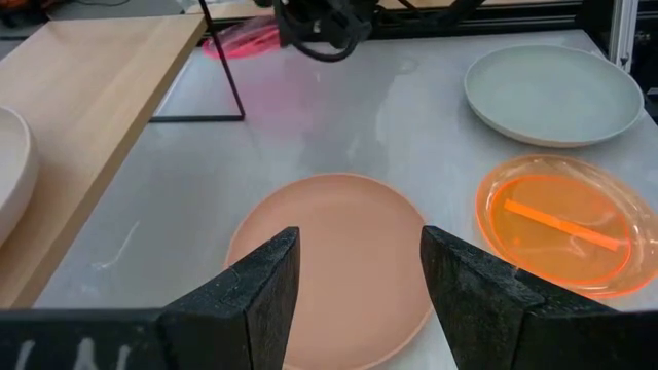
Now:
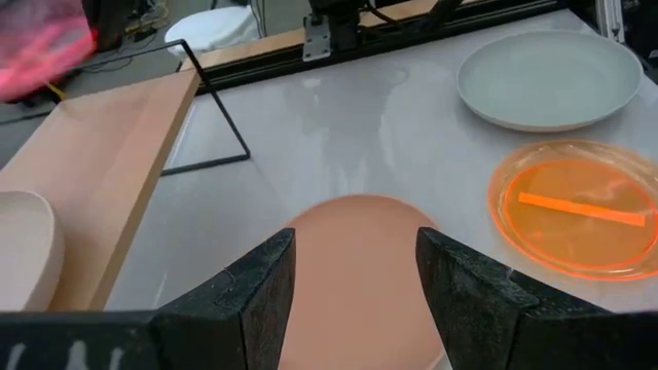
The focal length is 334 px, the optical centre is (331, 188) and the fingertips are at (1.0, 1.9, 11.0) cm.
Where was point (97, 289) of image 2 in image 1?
[61, 231]
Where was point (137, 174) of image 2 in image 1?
[124, 114]
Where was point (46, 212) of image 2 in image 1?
[23, 134]
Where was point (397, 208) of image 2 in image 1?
[386, 195]
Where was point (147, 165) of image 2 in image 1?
[137, 108]
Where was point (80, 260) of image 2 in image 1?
[50, 195]
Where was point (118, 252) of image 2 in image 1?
[91, 195]
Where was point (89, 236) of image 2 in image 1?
[64, 171]
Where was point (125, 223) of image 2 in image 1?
[106, 163]
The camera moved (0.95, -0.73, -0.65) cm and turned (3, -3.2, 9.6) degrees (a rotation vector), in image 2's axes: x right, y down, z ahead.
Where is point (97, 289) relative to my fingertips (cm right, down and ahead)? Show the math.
In image 1: (61, 231)
Lens distortion: small
Corrected for the turn = (61, 231) rotated by (-3, 3.2, -9.6) degrees = (100, 288)
Parallax in x = 100 - 97 = 3 px, too small to triangulate
Depth ~ 22.0 cm
Right of the camera ~ -15.7 cm
Down from the camera ~ 6.7 cm
From the fingertips = (right, down, depth) - fingertips = (-15.7, 6.7, 22.0) - (1.0, 1.9, 11.0) = (-16.7, 4.8, 11.0) cm
If I closed now, would that point be between the fingertips? no
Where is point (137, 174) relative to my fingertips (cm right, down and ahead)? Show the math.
In image 1: (124, 114)
Lens distortion: small
Corrected for the turn = (124, 114) rotated by (-3, 3.2, -9.6) degrees = (143, 167)
Parallax in y = 167 - 174 = -7 px, too small to triangulate
Depth ~ 28.8 cm
Right of the camera ~ -16.9 cm
Down from the camera ~ -1.3 cm
From the fingertips = (right, down, depth) - fingertips = (-16.9, -1.3, 28.8) - (1.0, 1.9, 11.0) = (-17.9, -3.2, 17.8) cm
If I closed now, would that point be between the fingertips? no
